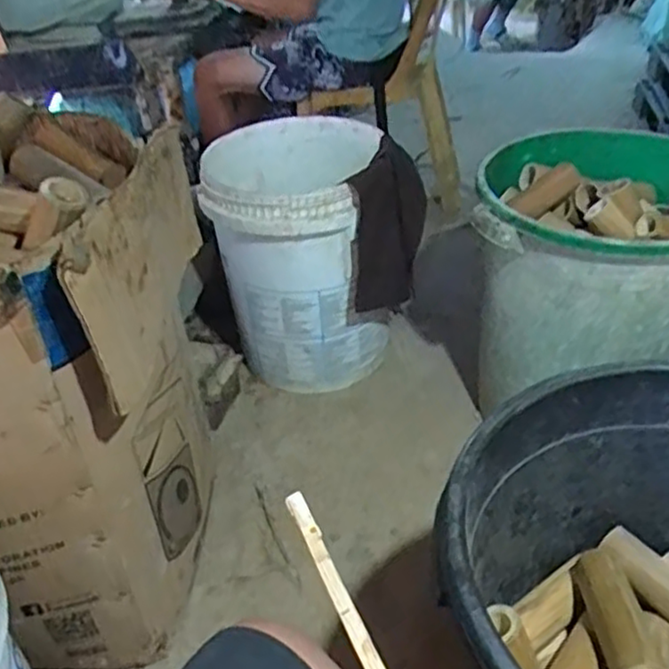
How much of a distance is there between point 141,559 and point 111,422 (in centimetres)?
27.6

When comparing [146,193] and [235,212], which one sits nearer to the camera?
[146,193]

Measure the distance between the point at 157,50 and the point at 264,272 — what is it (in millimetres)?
861

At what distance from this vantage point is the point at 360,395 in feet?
5.28

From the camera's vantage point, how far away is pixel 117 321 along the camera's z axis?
2.506ft

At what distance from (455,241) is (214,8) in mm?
1015

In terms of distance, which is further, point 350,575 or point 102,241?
point 350,575

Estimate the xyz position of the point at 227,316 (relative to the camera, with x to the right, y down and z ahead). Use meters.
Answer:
(-0.269, -0.046, 1.754)

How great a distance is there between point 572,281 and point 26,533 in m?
0.85

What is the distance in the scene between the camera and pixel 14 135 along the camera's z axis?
109.2cm

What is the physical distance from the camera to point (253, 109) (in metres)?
2.08

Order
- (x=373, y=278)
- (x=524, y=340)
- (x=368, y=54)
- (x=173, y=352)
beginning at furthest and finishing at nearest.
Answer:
(x=368, y=54) → (x=373, y=278) → (x=524, y=340) → (x=173, y=352)

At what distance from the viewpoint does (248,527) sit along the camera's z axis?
1.32 meters

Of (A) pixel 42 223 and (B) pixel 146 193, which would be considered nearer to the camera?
(A) pixel 42 223

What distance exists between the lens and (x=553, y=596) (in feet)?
2.74

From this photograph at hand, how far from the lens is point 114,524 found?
940mm

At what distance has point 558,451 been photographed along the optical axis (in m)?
0.80

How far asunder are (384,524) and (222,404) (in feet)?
1.41

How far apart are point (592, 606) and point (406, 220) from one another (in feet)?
2.71

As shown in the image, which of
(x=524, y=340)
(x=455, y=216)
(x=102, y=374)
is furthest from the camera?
(x=455, y=216)

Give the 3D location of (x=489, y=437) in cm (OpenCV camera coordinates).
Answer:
(15.5, 10.3, 70.1)

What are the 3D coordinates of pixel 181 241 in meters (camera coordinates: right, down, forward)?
(-0.235, -0.143, 1.080)

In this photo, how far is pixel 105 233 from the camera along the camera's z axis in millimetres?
797
